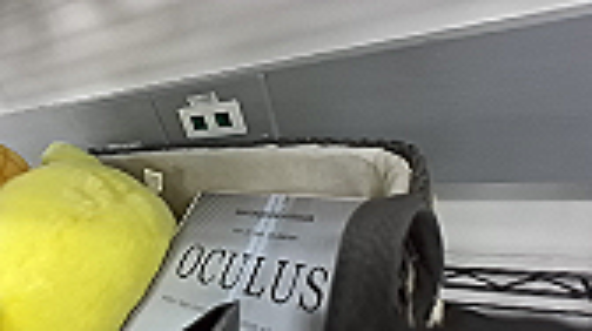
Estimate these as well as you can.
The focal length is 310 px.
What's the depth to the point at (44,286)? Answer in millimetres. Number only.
184
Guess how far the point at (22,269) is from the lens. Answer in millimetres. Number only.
181
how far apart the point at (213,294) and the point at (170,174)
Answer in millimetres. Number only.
148
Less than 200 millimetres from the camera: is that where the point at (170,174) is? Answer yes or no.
no
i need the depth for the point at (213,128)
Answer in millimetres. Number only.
304
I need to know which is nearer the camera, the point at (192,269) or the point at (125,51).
point at (192,269)
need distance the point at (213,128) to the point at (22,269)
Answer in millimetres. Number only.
179
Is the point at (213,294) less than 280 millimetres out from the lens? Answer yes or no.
yes
